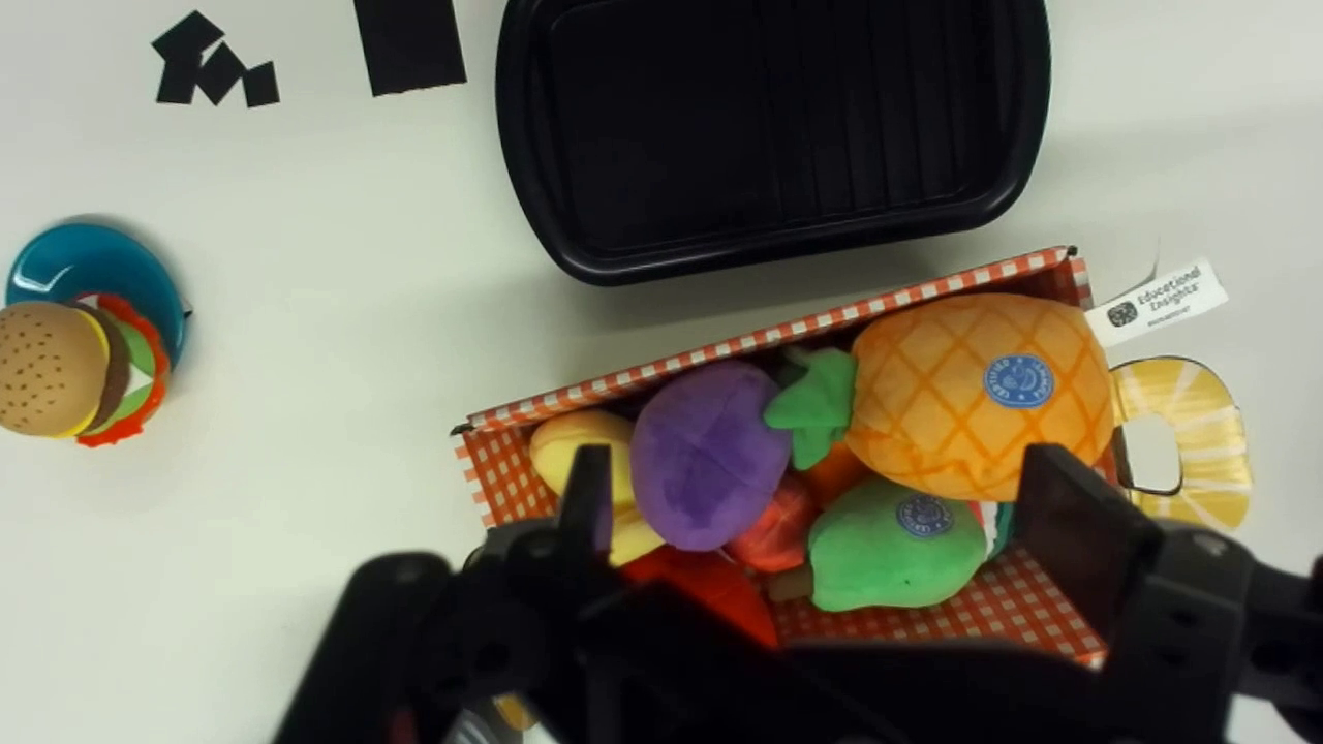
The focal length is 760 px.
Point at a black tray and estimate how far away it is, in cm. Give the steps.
Location: (737, 132)
Edge pixels: (501, 142), (1039, 142)
Size in the image = 1039 - 501 = 538 px
Real size ≈ 25.3 cm
Distance = focal length * real size / size in the image = 760 * 25.3 / 538 = 35.7 cm
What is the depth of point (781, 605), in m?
0.361
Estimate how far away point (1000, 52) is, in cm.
35.3
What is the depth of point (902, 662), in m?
0.093
